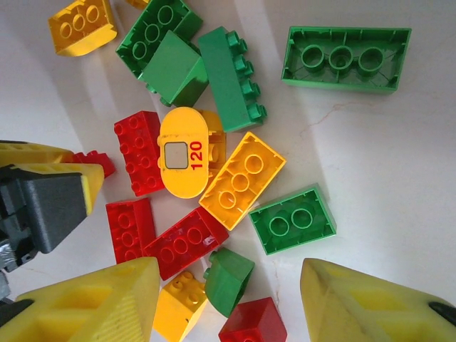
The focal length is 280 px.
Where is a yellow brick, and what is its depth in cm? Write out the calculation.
Location: (254, 164)
Edges: (213, 215), (267, 146)
Size in the image = √((267 − 213)² + (215 − 146)²) = 88 px
Real size ≈ 6.2 cm
Distance = focal length × real size / size in the image = 280 × 6.2 / 88 = 19.7 cm
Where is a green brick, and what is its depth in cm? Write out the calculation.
Location: (344, 58)
Edges: (285, 58), (403, 61)
Size in the image = √((403 − 285)² + (61 − 58)²) = 118 px
Real size ≈ 6.3 cm
Distance = focal length × real size / size in the image = 280 × 6.3 / 118 = 14.9 cm
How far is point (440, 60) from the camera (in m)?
0.158
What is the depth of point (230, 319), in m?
0.207
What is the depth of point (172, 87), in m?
0.190
